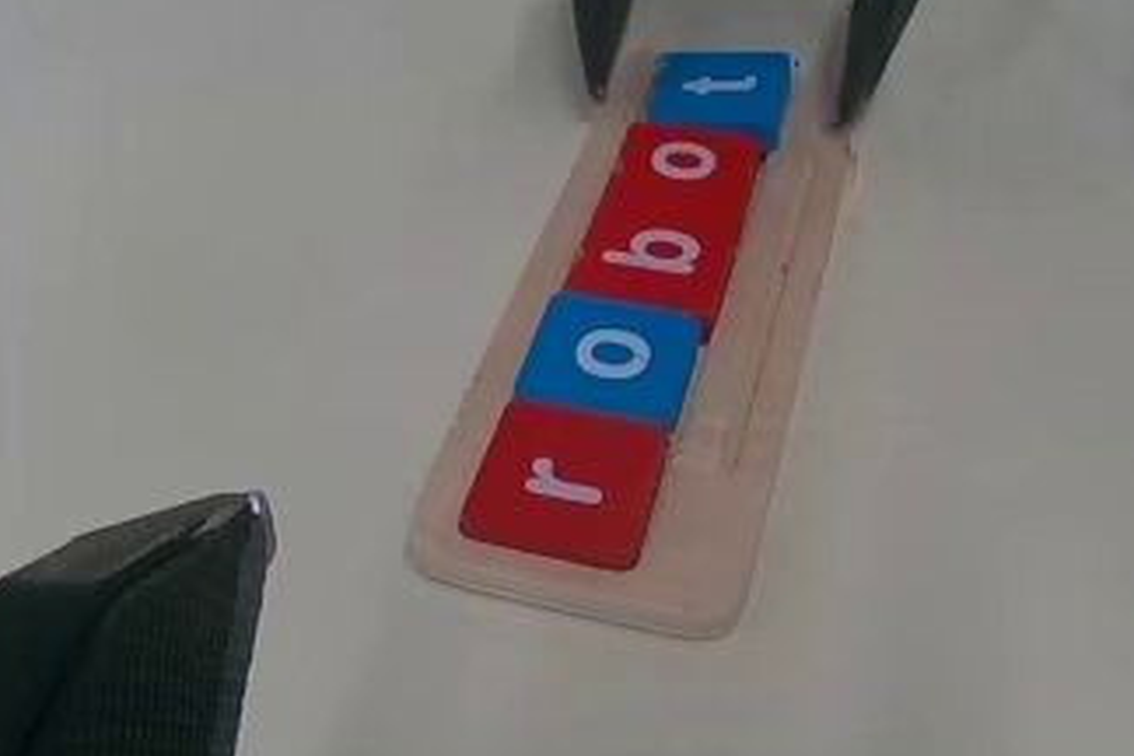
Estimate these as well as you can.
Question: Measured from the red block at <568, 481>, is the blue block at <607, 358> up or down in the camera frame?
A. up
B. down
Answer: A

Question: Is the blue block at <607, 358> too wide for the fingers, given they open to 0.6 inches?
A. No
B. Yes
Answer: B

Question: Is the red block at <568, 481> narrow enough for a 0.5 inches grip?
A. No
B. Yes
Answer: A

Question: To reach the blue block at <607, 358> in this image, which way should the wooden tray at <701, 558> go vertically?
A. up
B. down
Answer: A

